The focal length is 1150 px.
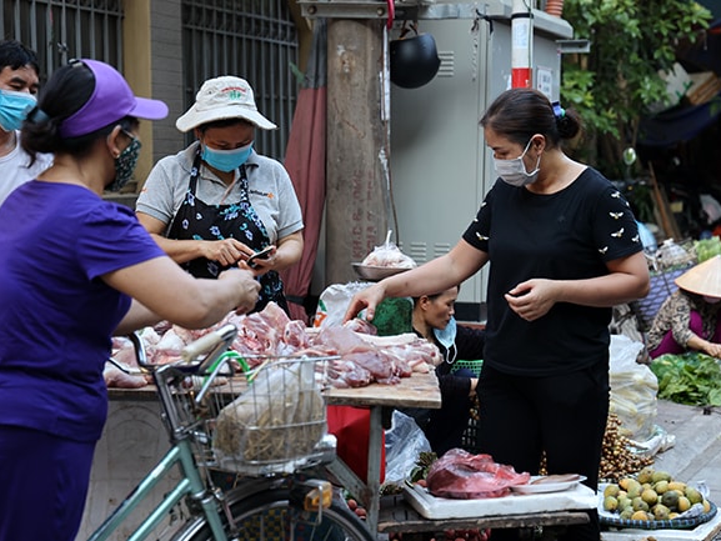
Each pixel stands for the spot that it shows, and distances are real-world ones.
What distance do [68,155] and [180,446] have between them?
0.88 metres

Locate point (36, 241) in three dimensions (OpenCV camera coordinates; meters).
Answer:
(-0.81, -0.07, 2.88)

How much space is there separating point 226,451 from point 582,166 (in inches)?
71.0

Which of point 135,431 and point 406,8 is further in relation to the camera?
point 406,8

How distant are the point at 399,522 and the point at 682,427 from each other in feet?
14.6

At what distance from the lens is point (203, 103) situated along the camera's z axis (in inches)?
190

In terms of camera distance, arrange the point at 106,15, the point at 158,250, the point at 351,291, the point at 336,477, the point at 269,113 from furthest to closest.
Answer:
the point at 269,113 > the point at 106,15 > the point at 351,291 > the point at 336,477 > the point at 158,250

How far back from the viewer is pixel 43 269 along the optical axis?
2.88 metres

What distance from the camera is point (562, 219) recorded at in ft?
13.7

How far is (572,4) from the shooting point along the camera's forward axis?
13189mm

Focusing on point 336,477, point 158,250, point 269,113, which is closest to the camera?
point 158,250

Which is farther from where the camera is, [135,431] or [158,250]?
[135,431]

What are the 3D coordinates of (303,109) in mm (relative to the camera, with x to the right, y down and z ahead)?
(-397, -1112, 7935)

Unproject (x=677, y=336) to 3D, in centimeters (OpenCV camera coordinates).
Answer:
(242, 51, 877)

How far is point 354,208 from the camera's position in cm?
777

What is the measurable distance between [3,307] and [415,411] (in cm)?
324

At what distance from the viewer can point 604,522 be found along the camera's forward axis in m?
5.74

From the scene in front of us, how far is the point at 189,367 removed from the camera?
3.23m

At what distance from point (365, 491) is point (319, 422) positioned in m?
0.80

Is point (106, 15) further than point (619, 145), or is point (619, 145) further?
point (619, 145)

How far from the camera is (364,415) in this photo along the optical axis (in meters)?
4.38

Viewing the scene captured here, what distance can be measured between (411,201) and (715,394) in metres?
2.73

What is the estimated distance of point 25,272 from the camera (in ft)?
9.43
